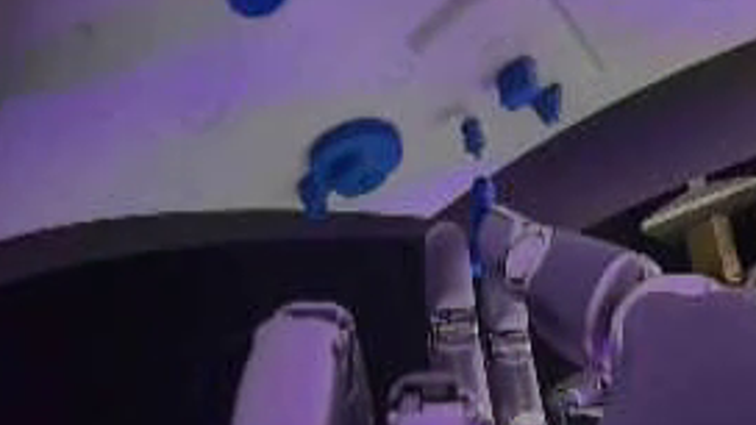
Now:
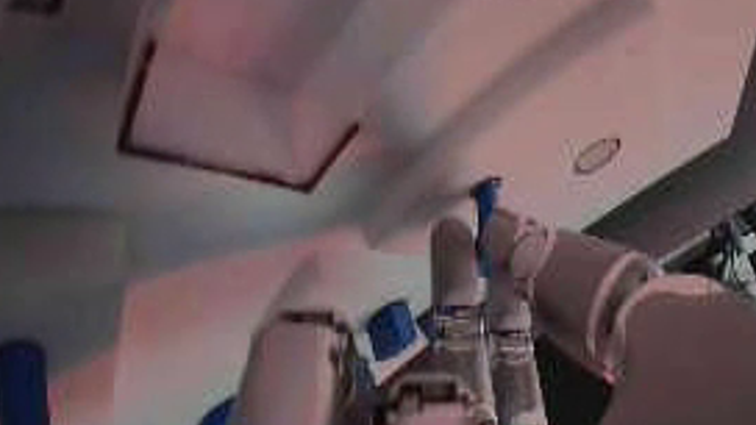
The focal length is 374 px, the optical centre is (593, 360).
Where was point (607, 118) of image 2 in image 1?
out of view
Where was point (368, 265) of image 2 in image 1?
[526, 2]
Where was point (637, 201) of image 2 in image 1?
[726, 62]
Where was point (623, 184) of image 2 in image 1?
[722, 31]
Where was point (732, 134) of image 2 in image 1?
out of view
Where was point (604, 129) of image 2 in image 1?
out of view
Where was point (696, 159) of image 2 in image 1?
out of view
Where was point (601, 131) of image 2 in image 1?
out of view
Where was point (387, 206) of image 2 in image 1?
out of view
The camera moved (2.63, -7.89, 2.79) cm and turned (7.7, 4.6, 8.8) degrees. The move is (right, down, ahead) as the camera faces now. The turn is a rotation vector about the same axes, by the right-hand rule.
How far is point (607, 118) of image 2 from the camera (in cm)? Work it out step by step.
Match in image 1: out of view, so can't triangulate
Depth ≈ 13.4 cm
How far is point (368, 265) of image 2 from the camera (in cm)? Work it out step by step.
Match in image 1: (526, 2)
Lens distortion: too large to triangulate
Depth ≈ 13.1 cm
